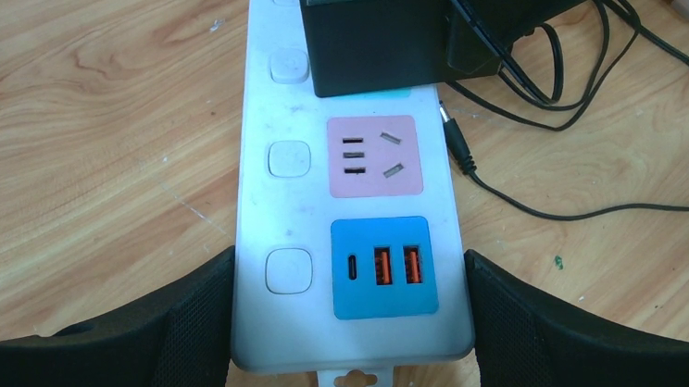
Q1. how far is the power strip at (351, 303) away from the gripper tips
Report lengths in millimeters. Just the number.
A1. 25

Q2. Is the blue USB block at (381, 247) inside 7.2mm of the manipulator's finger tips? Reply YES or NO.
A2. NO

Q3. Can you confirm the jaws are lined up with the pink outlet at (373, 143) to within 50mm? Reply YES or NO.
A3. YES

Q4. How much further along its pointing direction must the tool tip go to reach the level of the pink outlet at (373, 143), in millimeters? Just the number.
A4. 32

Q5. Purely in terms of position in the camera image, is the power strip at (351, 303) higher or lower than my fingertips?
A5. lower

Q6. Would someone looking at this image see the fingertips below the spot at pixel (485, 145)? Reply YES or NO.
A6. YES

